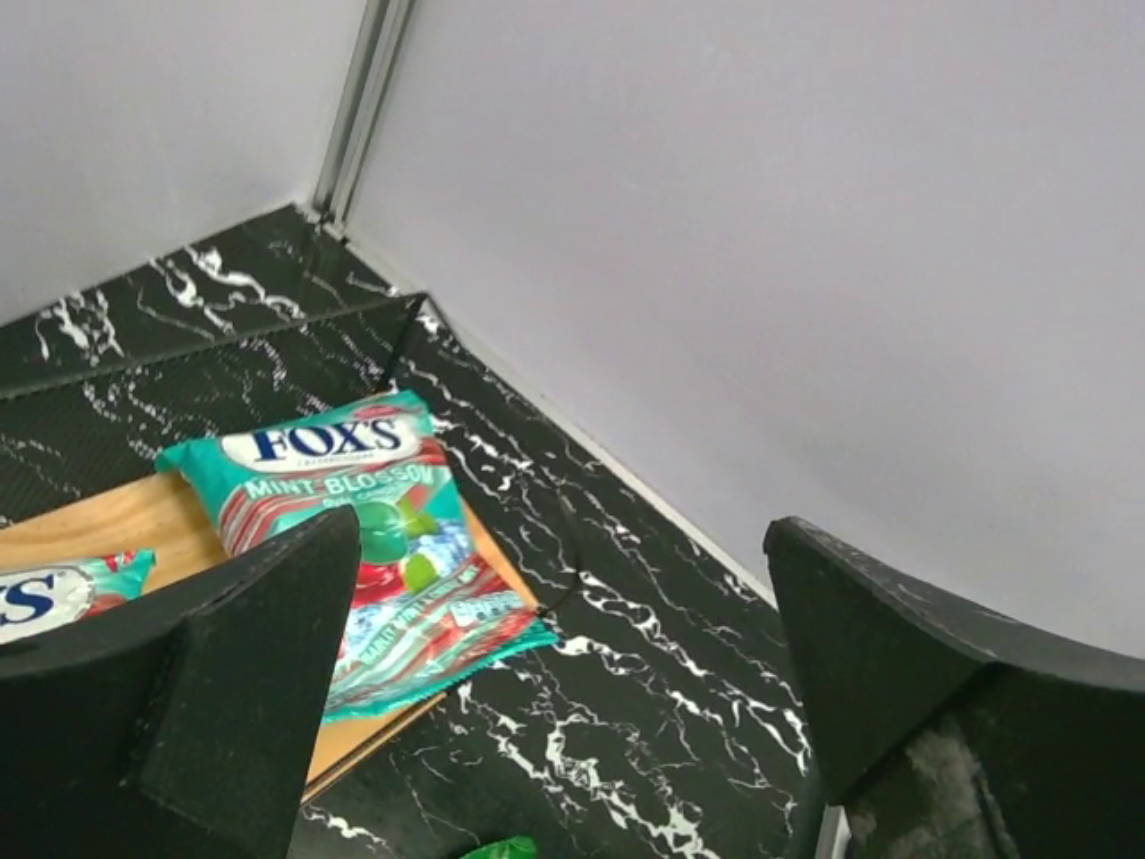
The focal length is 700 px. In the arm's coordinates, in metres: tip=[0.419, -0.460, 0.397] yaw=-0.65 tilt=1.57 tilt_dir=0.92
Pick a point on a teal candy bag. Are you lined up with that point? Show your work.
Teal candy bag: at (435, 616)
Going straight down, the gripper lands at: (279, 831)
Gap right in the picture: about 0.019 m
Gap up in the picture: about 0.052 m
Picture right, in the arm's axes = (cos(yaw), sin(yaw)) = (cos(-0.65), sin(-0.65)) = (0.796, -0.605)
Picture up, in the arm's axes = (-sin(yaw), cos(yaw)) = (0.605, 0.796)
Move = gap right * picture right + gap up * picture up = 0.019 * (0.796, -0.605) + 0.052 * (0.605, 0.796) = (0.047, 0.030) m
Target = tip + move = (0.419, -0.460) + (0.047, 0.030) = (0.466, -0.430) m
Distance to move = sqrt(0.047^2 + 0.030^2) = 0.056 m
Lined up (within 0.02 m)? 0.056 >= 0.02, so no
